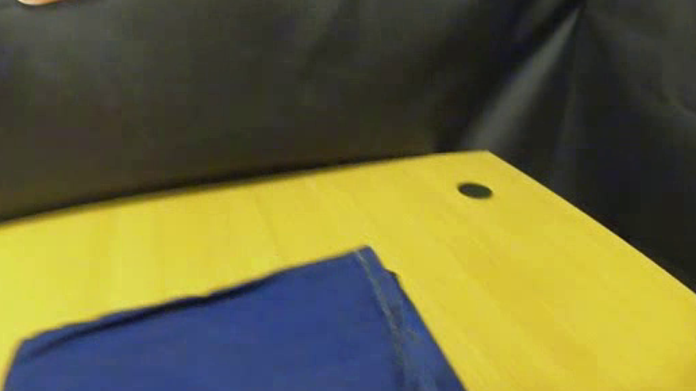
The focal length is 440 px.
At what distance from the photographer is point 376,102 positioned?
59.8 cm

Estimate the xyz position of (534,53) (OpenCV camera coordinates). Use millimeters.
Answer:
(324, -301, 691)

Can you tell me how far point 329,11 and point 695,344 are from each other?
2.006 ft

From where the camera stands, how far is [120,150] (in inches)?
19.47

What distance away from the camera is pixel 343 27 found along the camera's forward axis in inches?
20.69

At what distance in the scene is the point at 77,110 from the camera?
17.35 inches

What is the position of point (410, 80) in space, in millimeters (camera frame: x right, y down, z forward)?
(86, -191, 603)

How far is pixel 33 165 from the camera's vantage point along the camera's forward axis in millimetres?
448

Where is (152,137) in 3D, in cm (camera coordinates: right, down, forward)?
(-24.7, -9.0, 50.5)

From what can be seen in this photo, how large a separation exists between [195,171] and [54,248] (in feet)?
0.759

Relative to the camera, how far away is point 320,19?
50.8 centimetres

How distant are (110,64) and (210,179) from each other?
228mm

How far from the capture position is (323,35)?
521mm

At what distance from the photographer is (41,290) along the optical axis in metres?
0.423

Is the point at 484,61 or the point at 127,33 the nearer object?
the point at 127,33

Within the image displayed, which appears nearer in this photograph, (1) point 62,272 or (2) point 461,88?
(1) point 62,272

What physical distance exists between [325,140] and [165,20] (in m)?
0.283

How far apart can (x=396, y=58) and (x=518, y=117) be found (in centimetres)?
28.5

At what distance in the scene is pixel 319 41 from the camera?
523 millimetres

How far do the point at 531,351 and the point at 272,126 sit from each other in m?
0.429
